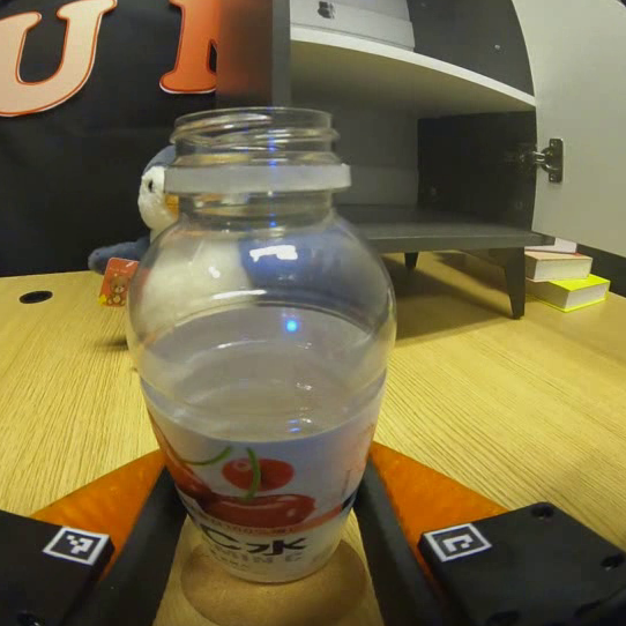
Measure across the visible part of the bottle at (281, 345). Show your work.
True size ~ 6.3 cm
Opposite edges: (131, 345), (393, 345)
Size in the image = 393 - 131 = 262 px
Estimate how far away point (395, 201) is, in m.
0.574
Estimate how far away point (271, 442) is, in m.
0.076
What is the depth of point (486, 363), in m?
0.321
